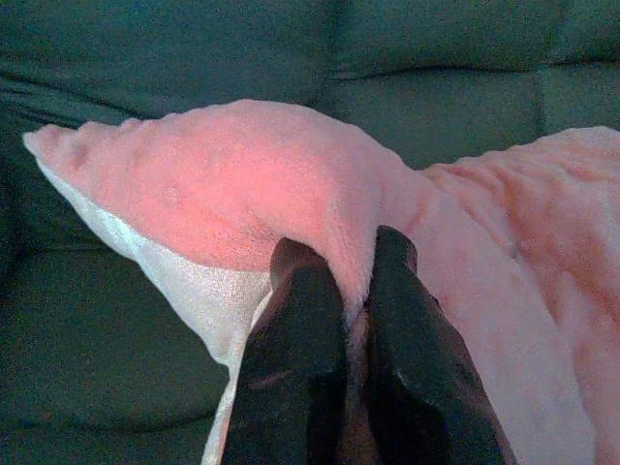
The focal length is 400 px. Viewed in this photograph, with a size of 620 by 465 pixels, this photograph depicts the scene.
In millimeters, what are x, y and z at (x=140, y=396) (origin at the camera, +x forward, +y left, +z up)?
(399, 179, -166)

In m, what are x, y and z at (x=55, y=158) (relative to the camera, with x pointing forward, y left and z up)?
(0.167, 0.112, 0.034)

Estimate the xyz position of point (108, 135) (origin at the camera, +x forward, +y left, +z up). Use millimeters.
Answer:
(170, 90, 44)

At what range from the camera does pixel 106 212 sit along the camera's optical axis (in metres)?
0.144

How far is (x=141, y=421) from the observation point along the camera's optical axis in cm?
38.7

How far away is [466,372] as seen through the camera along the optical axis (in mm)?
60

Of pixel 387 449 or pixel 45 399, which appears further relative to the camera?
pixel 45 399

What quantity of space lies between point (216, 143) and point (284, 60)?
0.520m

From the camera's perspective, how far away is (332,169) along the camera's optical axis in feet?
0.286

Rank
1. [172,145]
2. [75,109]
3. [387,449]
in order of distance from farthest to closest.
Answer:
[75,109] > [172,145] > [387,449]

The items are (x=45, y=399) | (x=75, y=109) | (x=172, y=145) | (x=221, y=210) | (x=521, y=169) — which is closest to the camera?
(x=221, y=210)

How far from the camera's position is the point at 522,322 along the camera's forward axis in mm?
124

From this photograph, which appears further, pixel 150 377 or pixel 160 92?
pixel 160 92

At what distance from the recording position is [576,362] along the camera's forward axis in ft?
0.423

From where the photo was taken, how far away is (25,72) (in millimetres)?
450

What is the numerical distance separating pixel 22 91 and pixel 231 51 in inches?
10.07

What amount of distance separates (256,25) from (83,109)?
0.250 m

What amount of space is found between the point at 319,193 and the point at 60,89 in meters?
0.519

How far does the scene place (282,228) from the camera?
0.294 feet

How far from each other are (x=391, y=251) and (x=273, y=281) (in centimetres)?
2.4

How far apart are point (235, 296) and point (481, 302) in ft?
0.247

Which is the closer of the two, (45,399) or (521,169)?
(521,169)

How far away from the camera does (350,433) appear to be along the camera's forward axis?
0.215 ft
